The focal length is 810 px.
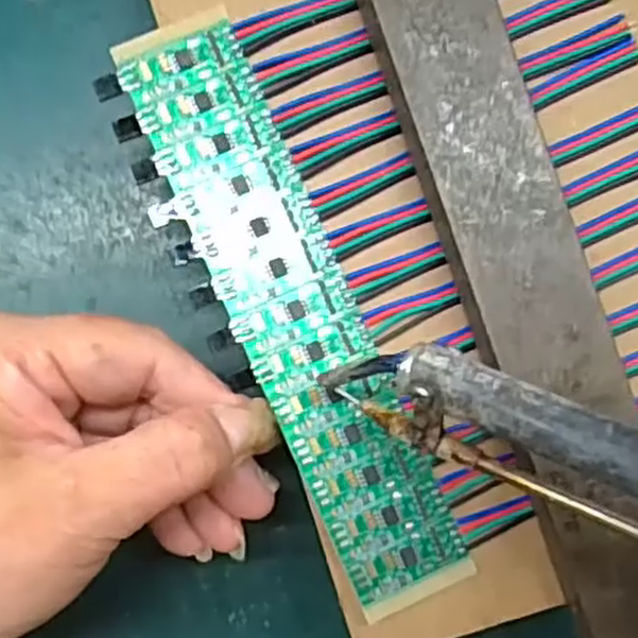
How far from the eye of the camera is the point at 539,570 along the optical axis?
0.709 feet

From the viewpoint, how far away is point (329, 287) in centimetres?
21.8

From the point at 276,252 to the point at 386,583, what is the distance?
93 mm

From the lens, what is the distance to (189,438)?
0.186m

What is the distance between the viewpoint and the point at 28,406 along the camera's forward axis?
18.3 centimetres

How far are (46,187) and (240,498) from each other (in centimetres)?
11.7

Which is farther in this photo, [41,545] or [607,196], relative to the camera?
[607,196]

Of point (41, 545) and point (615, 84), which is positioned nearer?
point (41, 545)

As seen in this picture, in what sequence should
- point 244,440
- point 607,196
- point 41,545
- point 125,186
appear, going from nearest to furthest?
point 41,545
point 244,440
point 607,196
point 125,186

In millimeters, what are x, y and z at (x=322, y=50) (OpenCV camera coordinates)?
(1, -71, 222)

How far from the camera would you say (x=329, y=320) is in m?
0.217

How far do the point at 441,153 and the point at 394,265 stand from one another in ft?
0.105

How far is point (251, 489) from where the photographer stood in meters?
0.218

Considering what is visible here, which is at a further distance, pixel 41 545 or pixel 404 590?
pixel 404 590

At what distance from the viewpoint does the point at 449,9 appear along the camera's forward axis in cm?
20.8

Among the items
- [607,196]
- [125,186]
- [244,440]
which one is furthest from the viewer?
[125,186]

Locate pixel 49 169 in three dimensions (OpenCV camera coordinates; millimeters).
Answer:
(-84, -47, 254)

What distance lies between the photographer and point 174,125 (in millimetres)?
217

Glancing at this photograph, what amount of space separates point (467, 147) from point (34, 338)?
4.52 inches

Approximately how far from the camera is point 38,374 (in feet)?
0.610

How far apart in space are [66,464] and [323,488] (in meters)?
0.068

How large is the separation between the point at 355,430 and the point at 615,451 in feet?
0.245

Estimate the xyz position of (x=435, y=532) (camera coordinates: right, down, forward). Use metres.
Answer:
(0.031, 0.057, 0.215)
